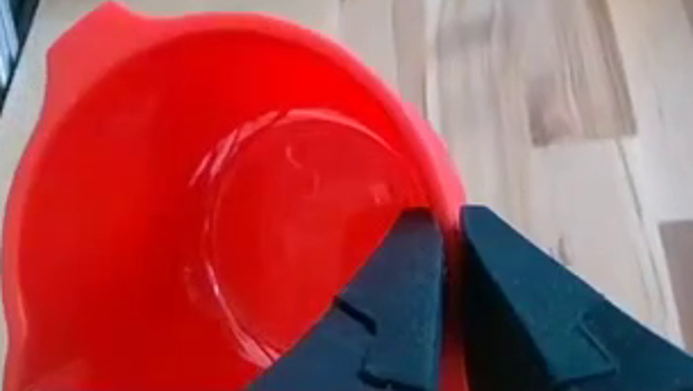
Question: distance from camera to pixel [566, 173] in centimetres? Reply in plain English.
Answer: The camera is separated from pixel [566, 173] by 30.2 cm.

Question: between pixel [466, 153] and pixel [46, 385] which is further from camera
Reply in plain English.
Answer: When pixel [466, 153] and pixel [46, 385] are compared by camera distance, the farther is pixel [466, 153].

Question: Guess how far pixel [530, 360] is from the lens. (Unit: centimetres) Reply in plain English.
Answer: The range from the camera to pixel [530, 360] is 6.8 cm.

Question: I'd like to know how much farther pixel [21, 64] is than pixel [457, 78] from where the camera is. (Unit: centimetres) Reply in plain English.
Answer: Behind pixel [457, 78], at a greater camera distance, sits pixel [21, 64], by 7.5 cm.

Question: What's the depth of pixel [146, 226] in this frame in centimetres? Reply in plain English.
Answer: The camera sees pixel [146, 226] at a depth of 14.4 cm.

